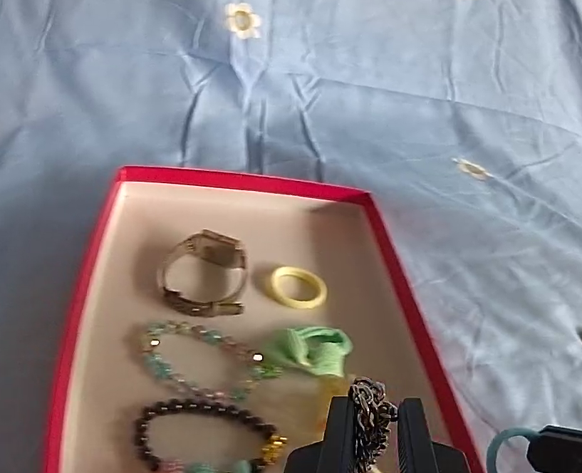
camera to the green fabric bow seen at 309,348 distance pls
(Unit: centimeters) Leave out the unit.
24.7
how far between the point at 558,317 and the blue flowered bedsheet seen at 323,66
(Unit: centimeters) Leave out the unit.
38.3
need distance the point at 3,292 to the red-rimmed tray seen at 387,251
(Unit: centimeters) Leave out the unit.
28.9
